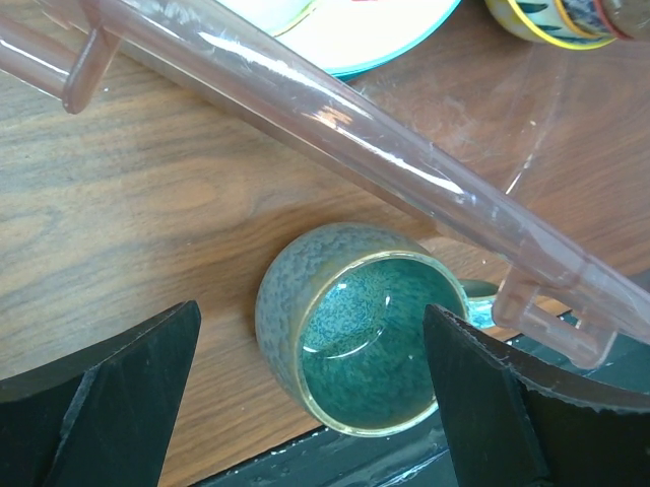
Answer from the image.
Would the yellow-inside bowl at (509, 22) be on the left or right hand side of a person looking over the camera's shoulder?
right
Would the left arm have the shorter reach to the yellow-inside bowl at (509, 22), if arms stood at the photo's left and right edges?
no
